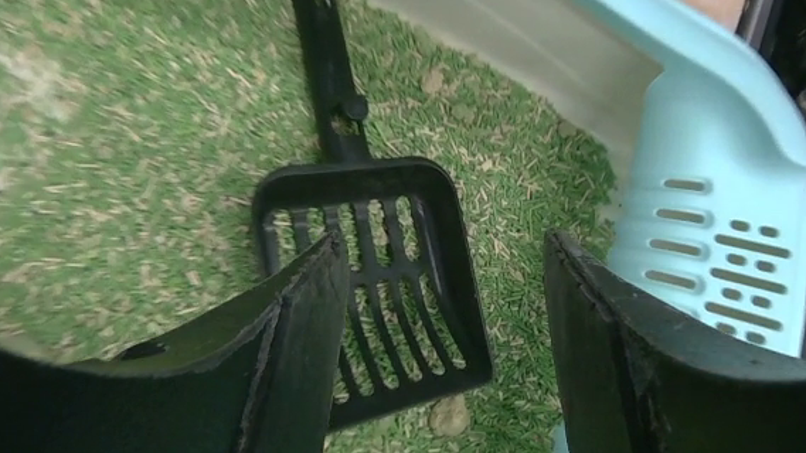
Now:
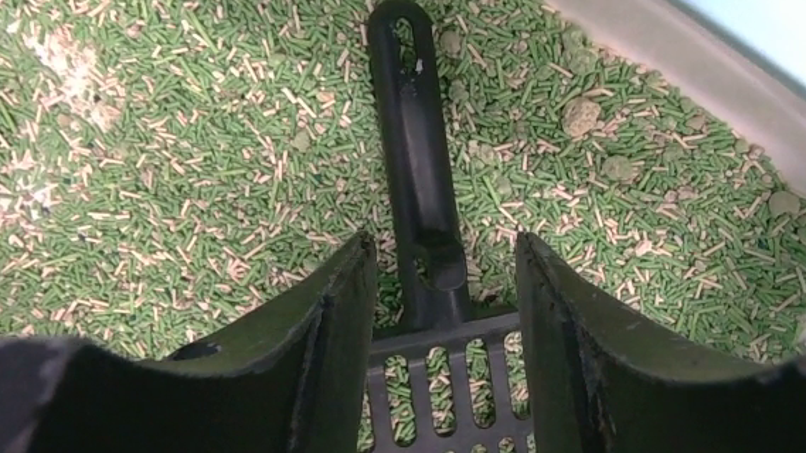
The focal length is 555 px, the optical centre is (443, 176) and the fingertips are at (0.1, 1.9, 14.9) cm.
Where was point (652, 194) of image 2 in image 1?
[486, 130]
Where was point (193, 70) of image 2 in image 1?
[152, 63]
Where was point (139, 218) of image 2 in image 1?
[97, 183]
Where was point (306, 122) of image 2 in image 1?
[245, 91]
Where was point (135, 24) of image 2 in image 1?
[103, 35]
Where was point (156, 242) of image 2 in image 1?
[113, 199]
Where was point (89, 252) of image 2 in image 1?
[44, 221]
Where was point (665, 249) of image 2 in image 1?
[501, 166]
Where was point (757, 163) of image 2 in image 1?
[545, 107]
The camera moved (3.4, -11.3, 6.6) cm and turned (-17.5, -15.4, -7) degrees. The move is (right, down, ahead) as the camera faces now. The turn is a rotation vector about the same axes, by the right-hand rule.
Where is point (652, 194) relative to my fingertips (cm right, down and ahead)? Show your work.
Same point in image 1: (486, 130)
Lens distortion: small
Corrected for the turn = (486, 130) rotated by (17.5, 15.4, 7) degrees = (672, -44)
Disparity in y = -44 - 194 = -238 px
Pixels from centre = -44 - 176 = -220 px
Depth = (focal length × move down - pixels from centre × move ahead) / disparity = (555 × (-11.3) - (-220) × 6.6) / (-238) = (-6271.5 - (-1452)) / (-238) = -4819.5 / (-238) = 20.2 cm
Right of the camera = (x - centre x) × depth / focal length = (652 - 443) × 20.2 / 555 = 7.6 cm
Down from the camera = (y - centre y) × depth / focal length = (194 - 176) × 20.2 / 555 = 0.7 cm
From the fingertips = (right, down, depth) - fingertips = (7.6, 0.7, 20.2) - (0.1, 1.9, 14.9) = (7.5, -1.2, 5.3) cm
Is that point where the fingertips would close? no
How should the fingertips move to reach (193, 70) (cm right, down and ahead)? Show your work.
Same point in image 1: (152, 63)
Lens distortion: small
Corrected for the turn = (152, 63) rotated by (17.5, 15.4, 7) degrees = (326, -138)
Disparity in y = -138 - 70 = -208 px
Pixels from centre = -138 - 176 = -314 px
Depth = (focal length × move down - pixels from centre × move ahead) / disparity = (555 × (-11.3) - (-314) × 6.6) / (-208) = (-6271.5 - (-2072.4)) / (-208) = -4199.1 / (-208) = 20.2 cm
Right of the camera = (x - centre x) × depth / focal length = (193 - 443) × 20.2 / 555 = -9.1 cm
Down from the camera = (y - centre y) × depth / focal length = (70 - 176) × 20.2 / 555 = -3.9 cm
From the fingertips = (right, down, depth) - fingertips = (-9.1, -3.9, 20.2) - (0.1, 1.9, 14.9) = (-9.2, -5.8, 5.3) cm
Is that point where the fingertips would close? no
